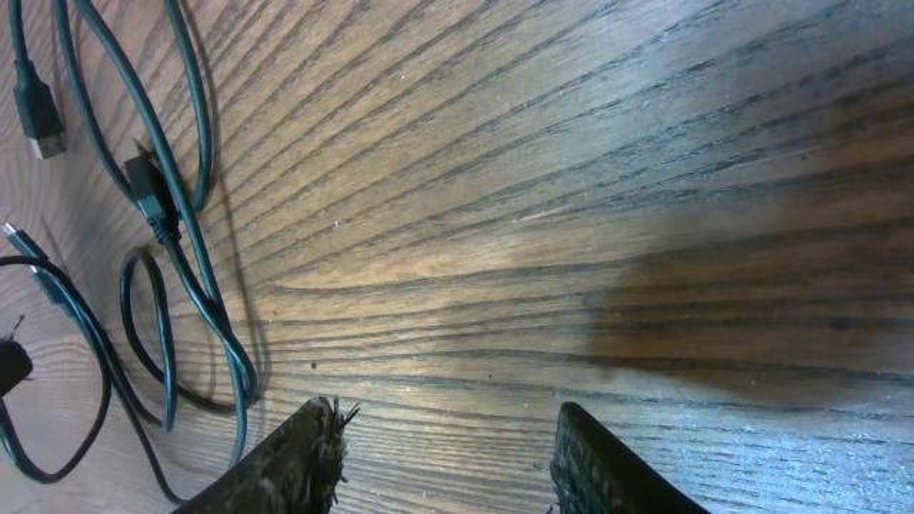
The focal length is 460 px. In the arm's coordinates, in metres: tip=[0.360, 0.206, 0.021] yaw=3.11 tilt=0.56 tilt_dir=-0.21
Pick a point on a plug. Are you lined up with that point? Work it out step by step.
Plug: at (39, 119)
Where the gripper would land: (515, 356)
Error right in the picture ≈ -0.255 m
Error up in the picture ≈ 0.052 m
Picture right, in the arm's axes = (cos(yaw), sin(yaw)) = (cos(3.11), sin(3.11)) = (-1.000, 0.032)
Picture up, in the arm's axes = (-sin(yaw), cos(yaw)) = (-0.032, -1.000)
Move = error right × picture right + error up × picture up = -0.255 × (-1.000, 0.032) + 0.052 × (-0.032, -1.000) = (0.253, -0.060) m
Target = tip + move = (0.360, 0.206) + (0.253, -0.060) = (0.613, 0.146) m
Length of the move = √(0.253² + (-0.060)²) = 0.260 m
Lined up (within 0.02 m)? 0.260 ≥ 0.02, so no
